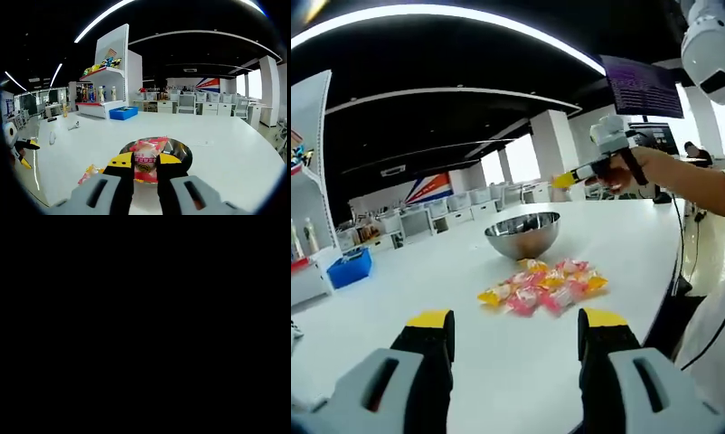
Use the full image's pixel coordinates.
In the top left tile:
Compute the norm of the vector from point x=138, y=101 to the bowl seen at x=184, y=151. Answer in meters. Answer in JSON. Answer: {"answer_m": 2.88}
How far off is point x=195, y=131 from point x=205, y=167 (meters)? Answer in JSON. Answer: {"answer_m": 0.34}
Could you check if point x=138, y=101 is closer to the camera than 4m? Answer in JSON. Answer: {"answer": true}
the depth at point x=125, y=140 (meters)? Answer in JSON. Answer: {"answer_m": 0.49}
